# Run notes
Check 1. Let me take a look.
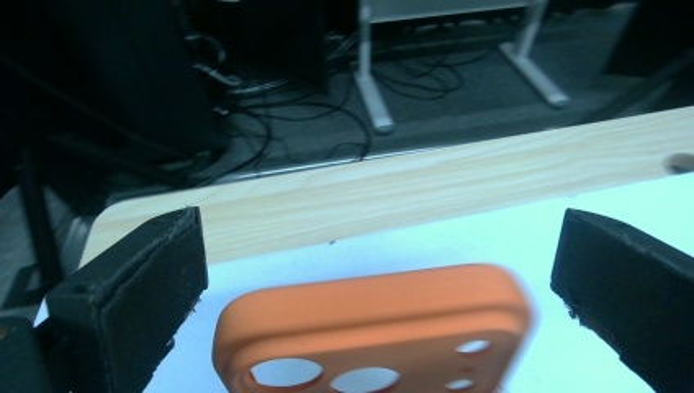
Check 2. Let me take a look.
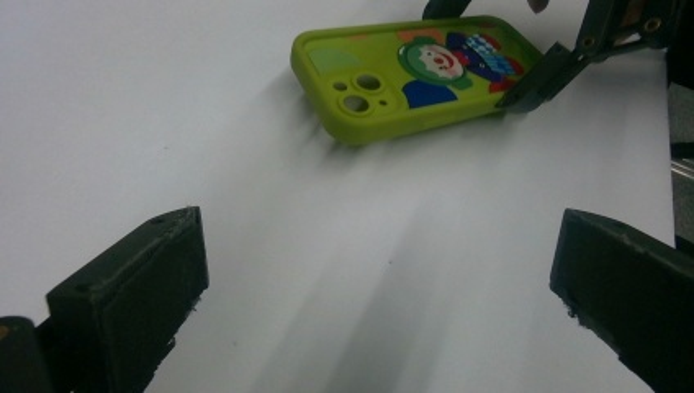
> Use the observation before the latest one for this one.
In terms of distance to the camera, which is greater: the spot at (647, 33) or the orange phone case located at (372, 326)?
spot at (647, 33)
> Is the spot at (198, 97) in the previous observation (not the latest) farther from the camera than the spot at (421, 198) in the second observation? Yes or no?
yes
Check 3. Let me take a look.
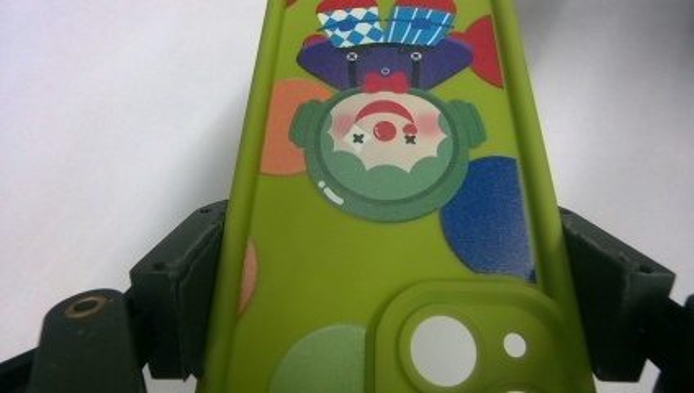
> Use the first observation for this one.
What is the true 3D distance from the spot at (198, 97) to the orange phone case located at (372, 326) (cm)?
118.8
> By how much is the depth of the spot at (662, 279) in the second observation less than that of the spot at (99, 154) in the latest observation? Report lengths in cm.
12.1
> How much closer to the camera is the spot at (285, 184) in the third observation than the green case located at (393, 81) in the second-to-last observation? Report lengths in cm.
11.0
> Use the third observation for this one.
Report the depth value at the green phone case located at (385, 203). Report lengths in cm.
7.6
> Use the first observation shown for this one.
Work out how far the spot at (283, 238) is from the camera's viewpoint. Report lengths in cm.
30.3
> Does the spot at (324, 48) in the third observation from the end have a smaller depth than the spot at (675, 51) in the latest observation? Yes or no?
no
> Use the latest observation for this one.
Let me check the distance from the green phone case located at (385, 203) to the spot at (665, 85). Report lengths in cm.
24.1
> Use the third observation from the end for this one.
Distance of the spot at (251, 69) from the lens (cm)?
143.9
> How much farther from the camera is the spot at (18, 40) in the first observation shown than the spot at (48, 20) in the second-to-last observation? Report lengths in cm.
64.1
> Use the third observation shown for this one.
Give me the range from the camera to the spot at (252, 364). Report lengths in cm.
6.6
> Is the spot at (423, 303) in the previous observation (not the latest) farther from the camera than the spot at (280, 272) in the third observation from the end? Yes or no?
no
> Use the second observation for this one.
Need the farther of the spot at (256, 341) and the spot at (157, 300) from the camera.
spot at (256, 341)
